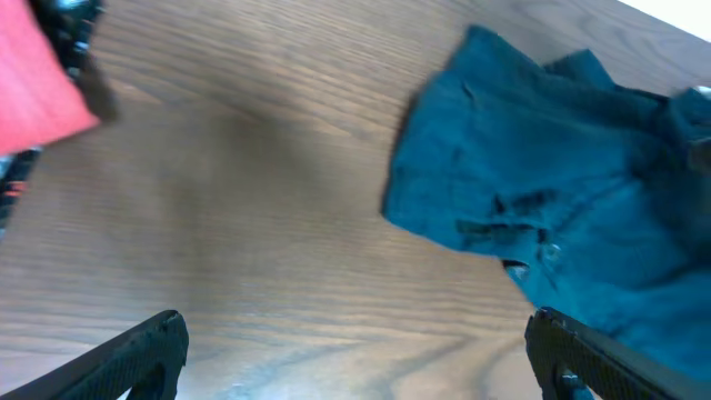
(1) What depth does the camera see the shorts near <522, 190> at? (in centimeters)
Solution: 39.5 cm
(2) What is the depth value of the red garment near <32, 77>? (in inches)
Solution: 7.7 in
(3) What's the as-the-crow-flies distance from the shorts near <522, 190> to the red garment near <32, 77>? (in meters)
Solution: 0.414 m
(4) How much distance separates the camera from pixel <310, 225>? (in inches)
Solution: 11.9 in
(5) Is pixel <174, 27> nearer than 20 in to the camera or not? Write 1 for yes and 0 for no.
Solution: 1
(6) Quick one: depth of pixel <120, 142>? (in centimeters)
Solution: 26.2 cm
